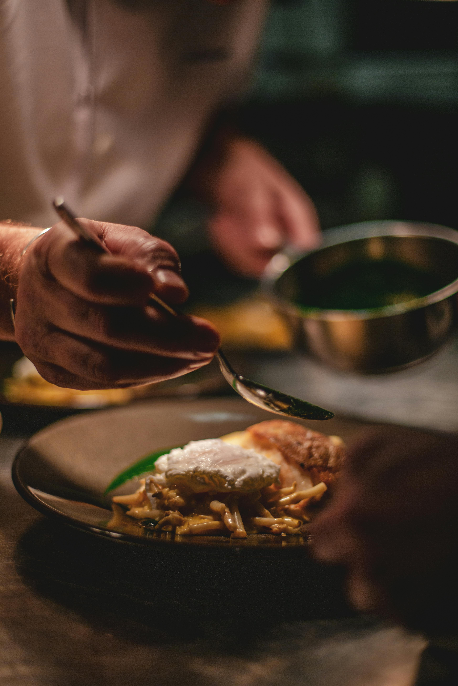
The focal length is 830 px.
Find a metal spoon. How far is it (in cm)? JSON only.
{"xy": [227, 372], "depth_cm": 48.9}
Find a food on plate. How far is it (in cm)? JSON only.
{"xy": [237, 481], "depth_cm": 49.2}
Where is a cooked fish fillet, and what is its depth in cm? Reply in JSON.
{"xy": [294, 451], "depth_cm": 53.5}
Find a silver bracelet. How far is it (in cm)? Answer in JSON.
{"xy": [22, 255], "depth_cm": 45.8}
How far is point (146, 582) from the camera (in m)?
0.469
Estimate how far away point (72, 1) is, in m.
0.731
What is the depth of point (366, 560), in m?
0.405
